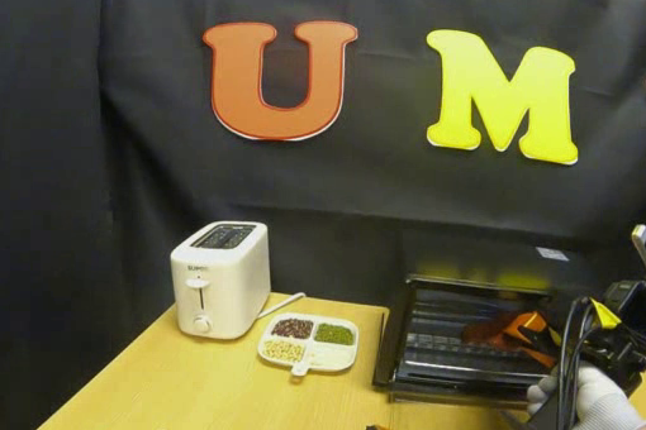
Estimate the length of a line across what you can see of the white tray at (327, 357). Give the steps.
Actual size ≈ 14.9 cm
Edge pixels: (258, 340), (356, 351)
Size in the image = √((356 - 258)² + (351 - 340)²) = 99 px
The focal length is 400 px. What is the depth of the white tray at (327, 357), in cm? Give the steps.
Distance from the camera = focal length × actual size / size in the image = 400 × 14.9 / 99 = 60.2 cm
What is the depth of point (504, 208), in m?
0.662
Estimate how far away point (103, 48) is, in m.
0.626
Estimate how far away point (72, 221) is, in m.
0.706
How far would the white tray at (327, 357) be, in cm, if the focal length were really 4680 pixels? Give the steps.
Distance from the camera = focal length × actual size / size in the image = 4680 × 14.9 / 99 = 704.4 cm
